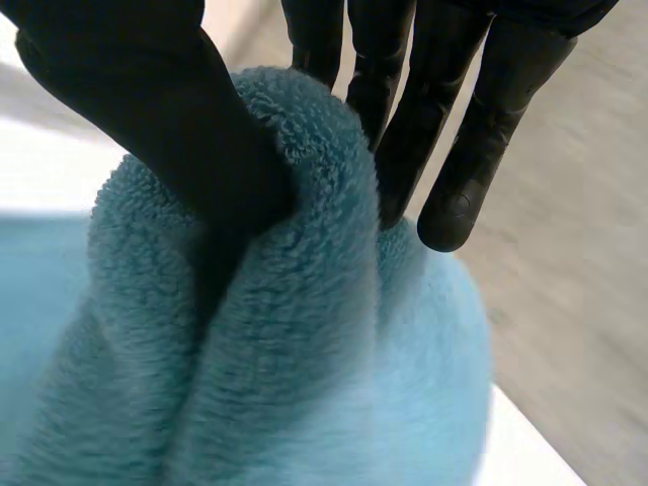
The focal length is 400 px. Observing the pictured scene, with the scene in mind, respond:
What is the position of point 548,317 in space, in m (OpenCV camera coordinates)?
(0.328, 0.112, 0.570)

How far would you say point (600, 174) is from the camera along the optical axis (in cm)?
54.3

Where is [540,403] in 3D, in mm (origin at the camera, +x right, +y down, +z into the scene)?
(317, 237, 571)

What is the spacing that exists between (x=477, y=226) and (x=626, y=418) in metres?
0.32

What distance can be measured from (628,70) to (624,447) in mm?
501

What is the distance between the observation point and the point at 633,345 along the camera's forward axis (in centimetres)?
51.8

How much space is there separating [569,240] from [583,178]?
0.289ft

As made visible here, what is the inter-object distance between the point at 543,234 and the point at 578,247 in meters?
0.05

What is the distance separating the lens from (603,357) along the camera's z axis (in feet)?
1.75

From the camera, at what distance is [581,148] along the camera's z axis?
0.56 metres

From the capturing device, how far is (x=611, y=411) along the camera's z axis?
528 mm

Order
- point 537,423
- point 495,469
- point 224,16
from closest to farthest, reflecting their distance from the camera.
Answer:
point 495,469, point 537,423, point 224,16

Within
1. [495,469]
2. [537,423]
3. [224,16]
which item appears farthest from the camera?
[224,16]

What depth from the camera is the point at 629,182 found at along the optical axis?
526mm

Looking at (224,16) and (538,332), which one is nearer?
(538,332)

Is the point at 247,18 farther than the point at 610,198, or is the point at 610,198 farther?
the point at 247,18

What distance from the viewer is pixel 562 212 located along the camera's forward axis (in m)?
0.57

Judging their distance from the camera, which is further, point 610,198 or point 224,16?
point 224,16

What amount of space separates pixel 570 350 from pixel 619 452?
13.6 cm

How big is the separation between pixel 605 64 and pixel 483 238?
0.945ft

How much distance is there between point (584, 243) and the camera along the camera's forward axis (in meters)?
0.55

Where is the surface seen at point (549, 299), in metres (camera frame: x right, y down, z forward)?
(0.329, 0.086, 0.570)

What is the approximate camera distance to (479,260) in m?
0.62
